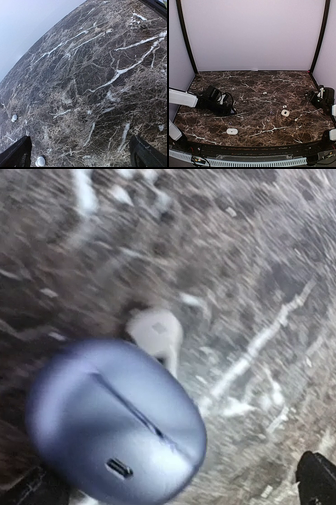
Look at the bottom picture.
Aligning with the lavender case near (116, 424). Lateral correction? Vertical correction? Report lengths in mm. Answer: 18 millimetres left and 29 millimetres up
